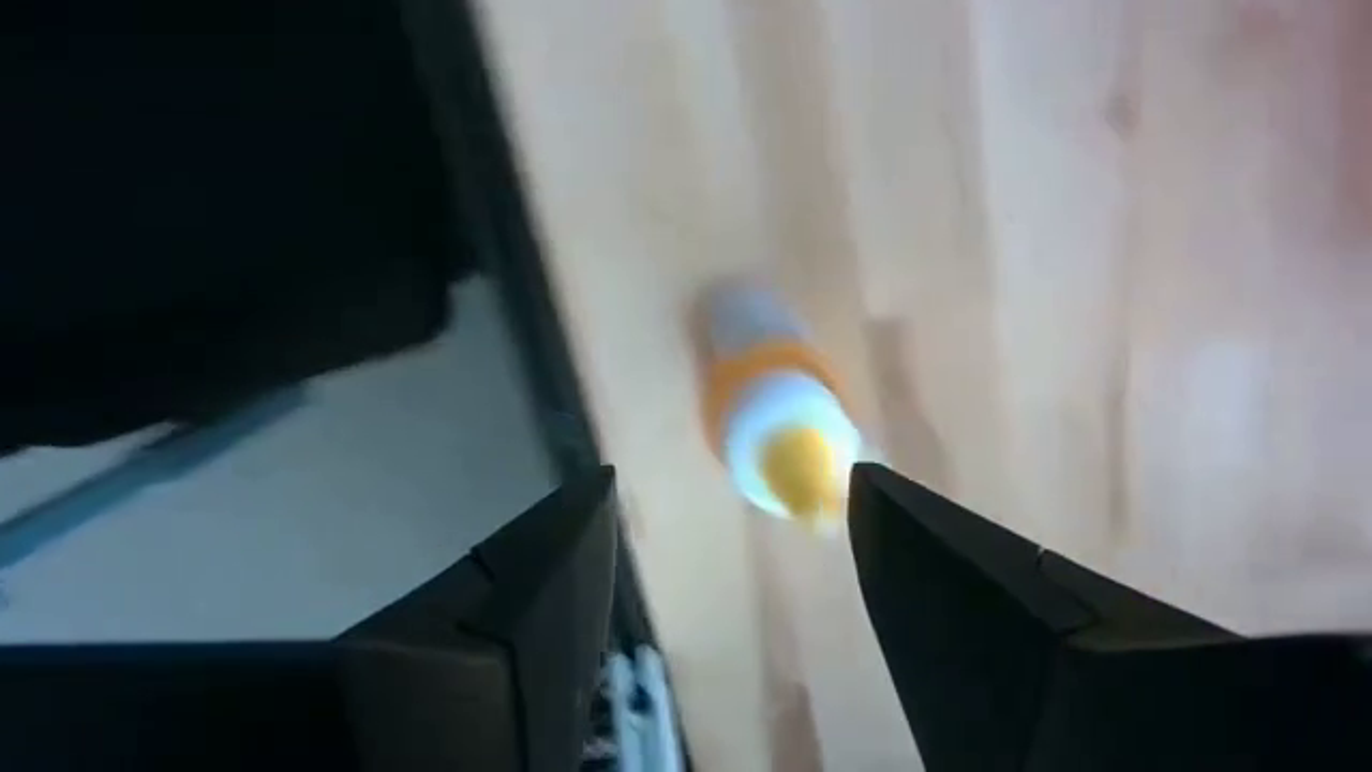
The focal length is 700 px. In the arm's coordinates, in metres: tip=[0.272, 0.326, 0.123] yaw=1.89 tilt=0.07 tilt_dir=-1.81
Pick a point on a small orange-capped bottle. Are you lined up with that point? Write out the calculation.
Small orange-capped bottle: pixel (768, 421)
Where the gripper would land: (745, 418)
Offset right in the image ~ 0.004 m
Offset up in the image ~ 0.000 m
Image right, in the arm's axes = (cos(yaw), sin(yaw)) = (cos(1.89), sin(1.89)) = (-0.314, 0.949)
Image up, in the arm's axes = (-sin(yaw), cos(yaw)) = (-0.949, -0.314)
Move = offset right * image right + offset up * image up = 0.004 * (-0.314, 0.949) + 0.000 * (-0.949, -0.314) = (-0.001, 0.004) m
New position = tip + move = (0.272, 0.326) + (-0.001, 0.004) = (0.271, 0.330) m
Length of the move = sqrt((-0.001)**2 + 0.004**2) = 0.004 m
Lined up (within 0.02 m)? 0.004 < 0.02, so yes
